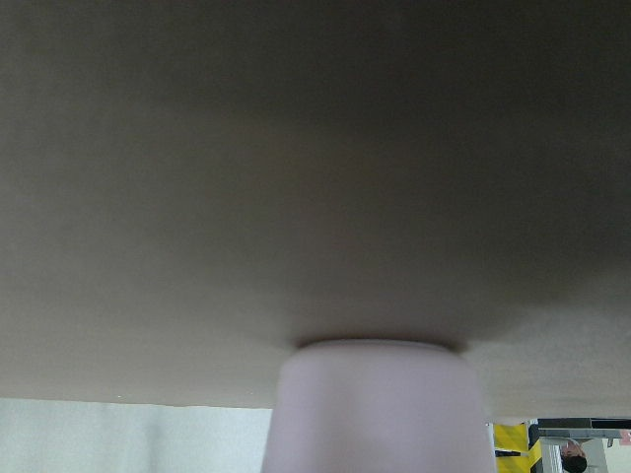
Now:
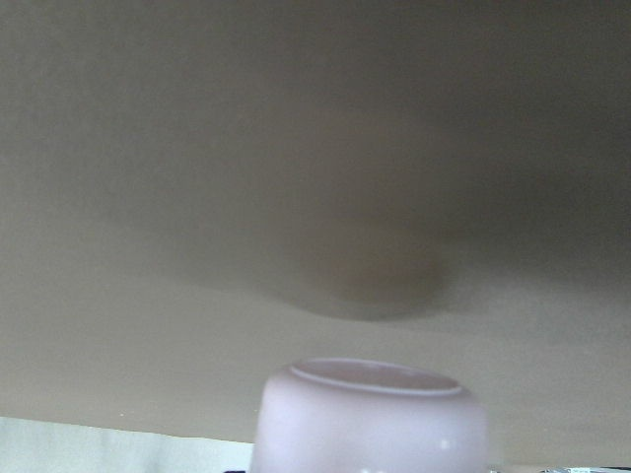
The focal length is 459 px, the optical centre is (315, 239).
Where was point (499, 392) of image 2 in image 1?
[489, 385]
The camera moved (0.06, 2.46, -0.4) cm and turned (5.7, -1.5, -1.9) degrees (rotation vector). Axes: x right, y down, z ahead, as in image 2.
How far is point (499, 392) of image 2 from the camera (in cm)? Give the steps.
Same point in image 1: (489, 385)
Lens distortion: small
With the camera's turn undone = (489, 385) rotated by (-5.7, 1.5, 1.9) degrees = (504, 445)
Parallax in y = 445 − 392 = 53 px
Pixels from centre = 445 − 239 = 206 px
Depth = (focal length × move down − pixels from centre × move ahead) / parallax = (459 × 2.46 − 206 × (-0.4)) / 53 = (1129.14 − (-82.4)) / 53 = 1211.54 / 53 = 22.9 cm
